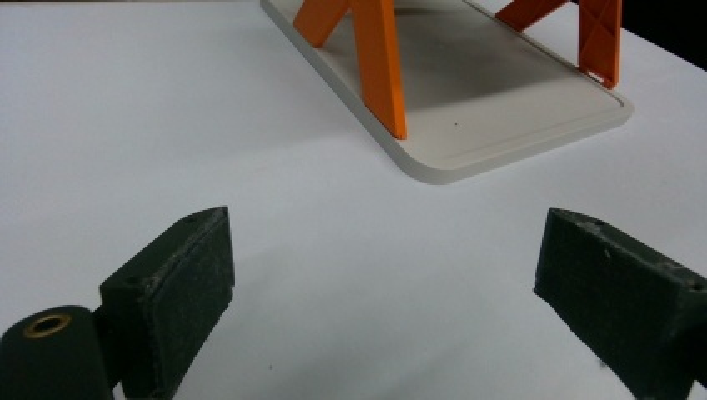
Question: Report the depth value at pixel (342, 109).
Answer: 0.237 m from the camera.

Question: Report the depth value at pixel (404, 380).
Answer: 0.131 m from the camera.

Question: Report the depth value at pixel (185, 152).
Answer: 0.186 m from the camera.

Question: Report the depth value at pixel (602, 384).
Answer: 0.143 m from the camera.

